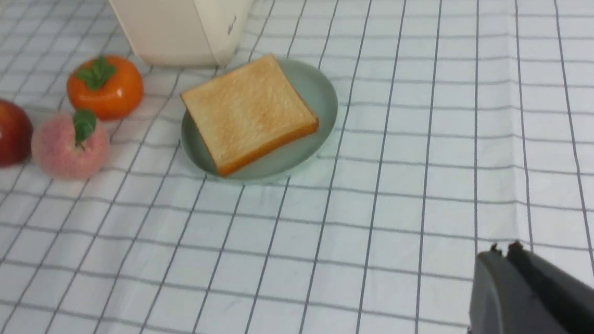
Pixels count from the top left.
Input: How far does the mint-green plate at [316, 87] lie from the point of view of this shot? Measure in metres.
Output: It's roughly 0.570 metres from the lens.
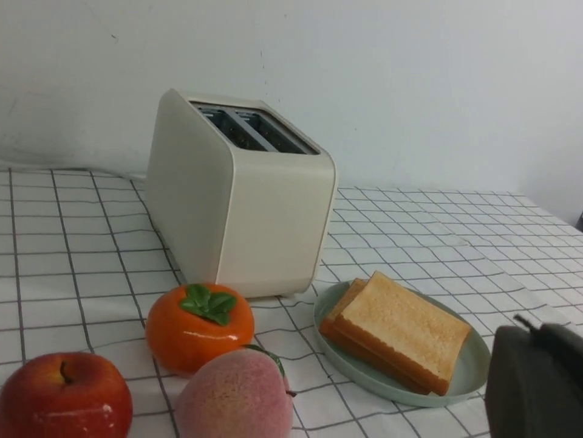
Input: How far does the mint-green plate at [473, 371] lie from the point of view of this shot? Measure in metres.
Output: It's roughly 0.527 metres from the lens.
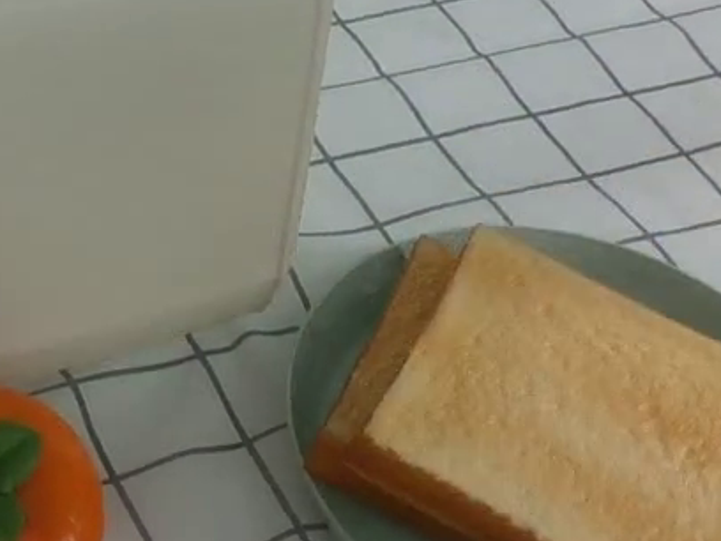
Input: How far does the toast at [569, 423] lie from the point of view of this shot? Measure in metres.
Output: It's roughly 0.491 metres from the lens.
